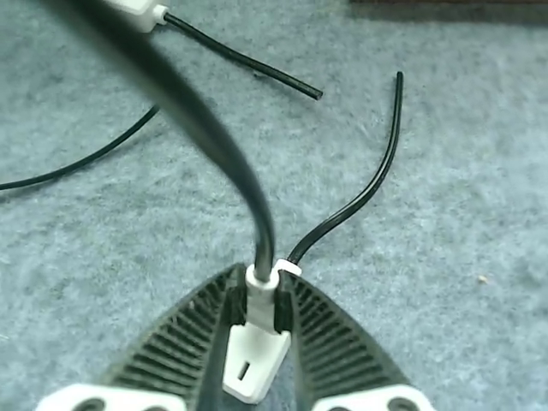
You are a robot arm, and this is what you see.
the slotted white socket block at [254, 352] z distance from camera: 14 centimeters.
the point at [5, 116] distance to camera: 24 centimeters.
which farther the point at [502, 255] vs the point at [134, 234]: The point at [134, 234].
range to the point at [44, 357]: 17 centimeters.
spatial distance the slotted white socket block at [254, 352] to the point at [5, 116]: 22 centimeters.
